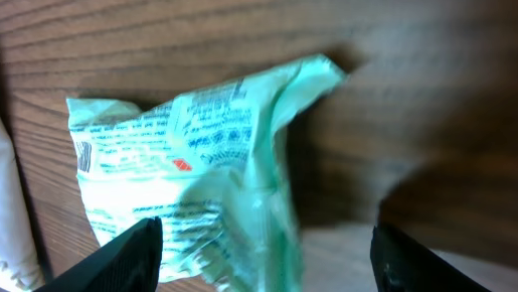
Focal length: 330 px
The packet seen at column 182, row 163 is located 35 mm from the end effector's fingertips.
